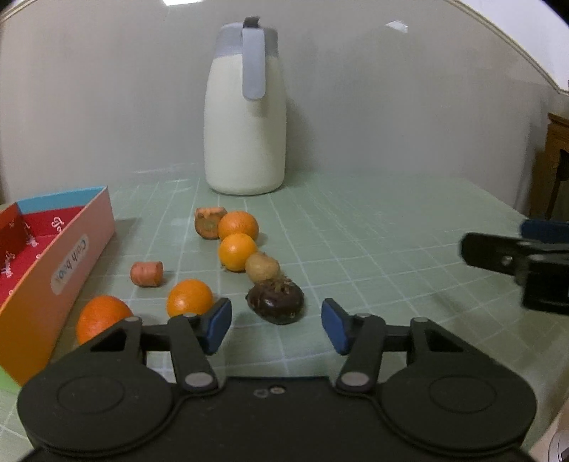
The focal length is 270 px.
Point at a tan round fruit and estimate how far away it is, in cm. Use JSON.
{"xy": [262, 267], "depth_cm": 20.0}
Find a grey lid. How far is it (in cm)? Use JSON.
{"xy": [229, 42], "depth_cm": 28.4}
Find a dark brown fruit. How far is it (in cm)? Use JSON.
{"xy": [276, 300], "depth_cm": 16.9}
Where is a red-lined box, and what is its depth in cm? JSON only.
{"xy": [67, 264], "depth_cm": 16.4}
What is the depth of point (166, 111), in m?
0.43
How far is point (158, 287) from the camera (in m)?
0.20
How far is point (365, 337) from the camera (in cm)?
8.3
